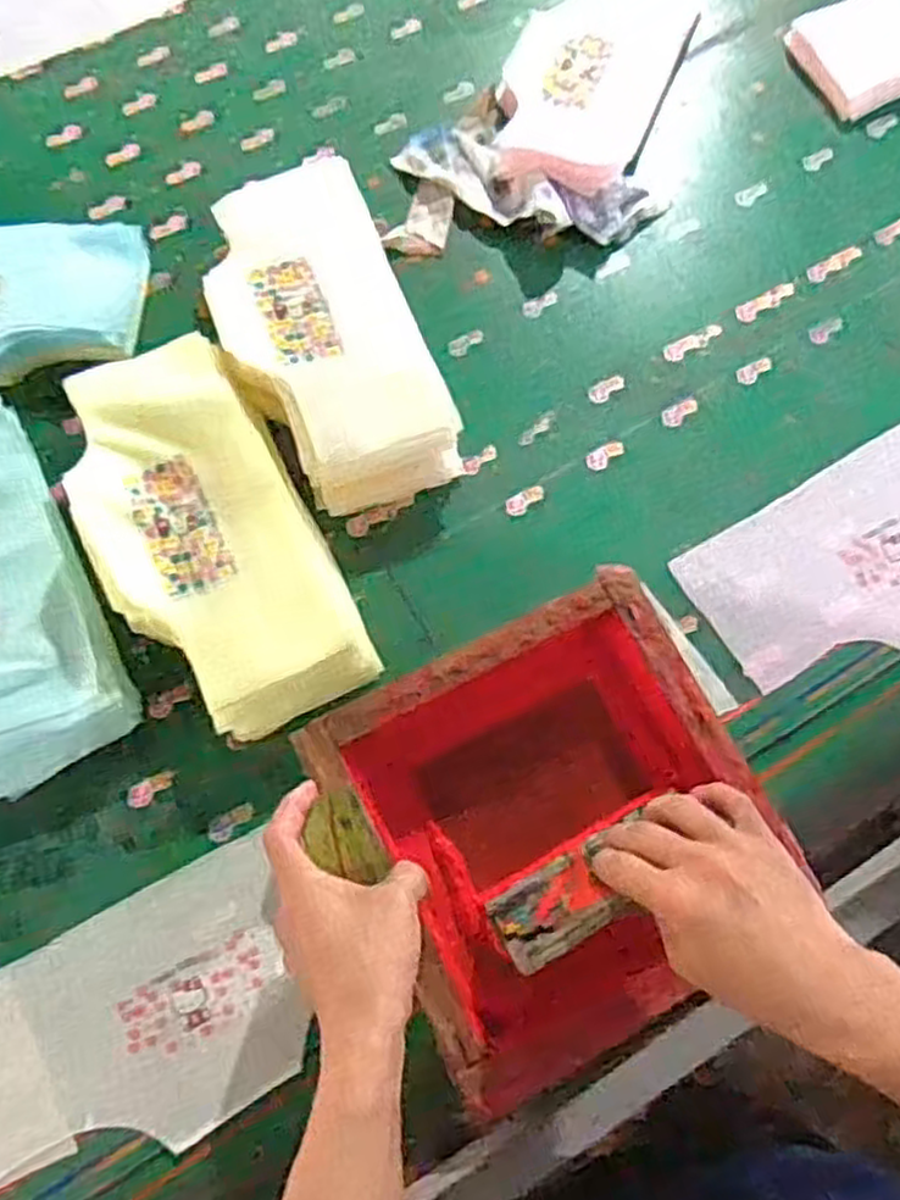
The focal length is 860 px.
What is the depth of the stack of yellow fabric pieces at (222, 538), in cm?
62.8
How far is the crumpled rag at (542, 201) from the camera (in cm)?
77.7
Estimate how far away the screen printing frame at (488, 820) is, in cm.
55.7
